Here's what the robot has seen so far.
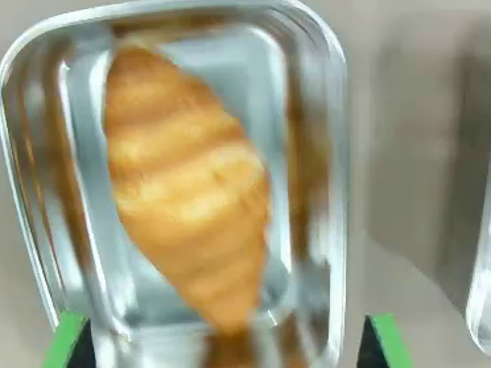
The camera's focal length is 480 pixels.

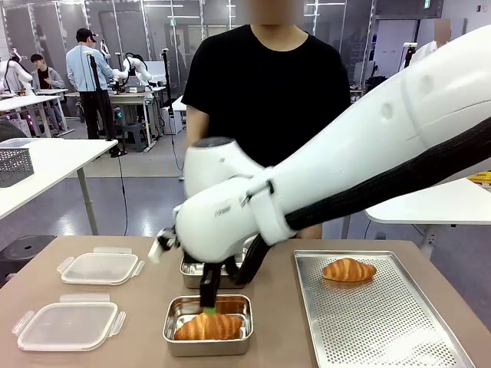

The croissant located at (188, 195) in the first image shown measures 66 millimeters across.
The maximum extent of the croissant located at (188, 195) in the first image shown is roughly 119 millimeters.
